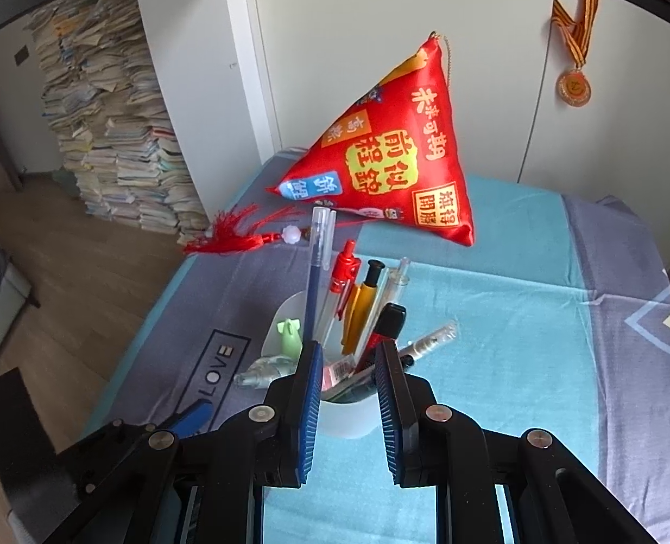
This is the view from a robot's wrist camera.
From the lens, the point at [328, 494] is about 197 mm away.
Of the point at [607, 177] and the point at [394, 449], the shallower in depth is the point at [394, 449].
The point at [212, 32] lies at roughly 470 mm from the camera.
The point at [480, 62] sits 444 mm from the camera.
Seen from the camera, of the point at [532, 192] and the point at [225, 180] the further one is the point at [225, 180].
Going straight from the point at [328, 494] to the point at [607, 177] covers 716 mm.
Going straight from the point at [394, 449] to the point at [480, 62] covers 589 mm.
The segment joining the point at [225, 180] and the point at [212, 32] has a length of 370 mm.
